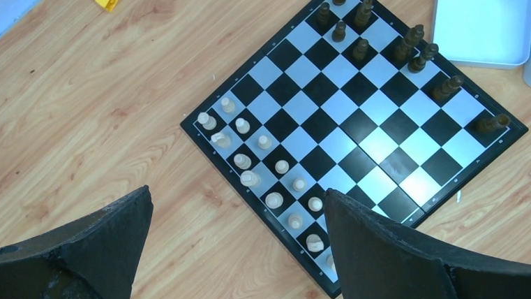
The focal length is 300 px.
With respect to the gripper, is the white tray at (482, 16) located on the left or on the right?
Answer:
right
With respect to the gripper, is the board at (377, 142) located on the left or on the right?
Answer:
right
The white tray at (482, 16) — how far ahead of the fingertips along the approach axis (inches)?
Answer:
10.9 inches
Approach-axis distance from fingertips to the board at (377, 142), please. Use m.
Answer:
0.154 metres
